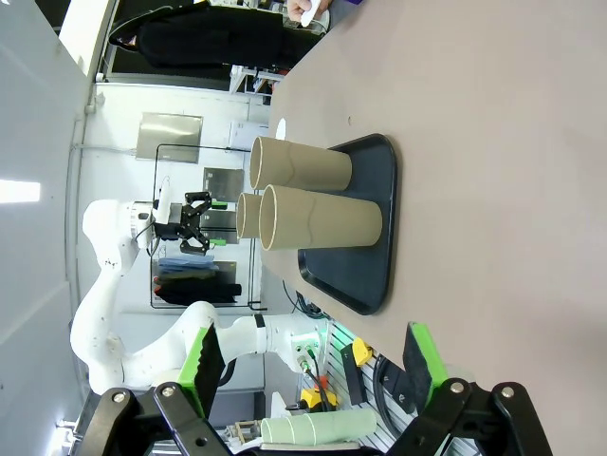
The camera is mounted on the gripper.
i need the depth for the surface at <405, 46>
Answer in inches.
16.5 in or so.
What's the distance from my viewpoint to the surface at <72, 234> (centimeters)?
353.1 cm, roughly.
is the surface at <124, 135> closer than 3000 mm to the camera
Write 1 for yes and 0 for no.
0
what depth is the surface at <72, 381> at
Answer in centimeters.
345.9 cm from the camera.
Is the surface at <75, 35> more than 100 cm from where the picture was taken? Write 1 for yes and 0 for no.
1
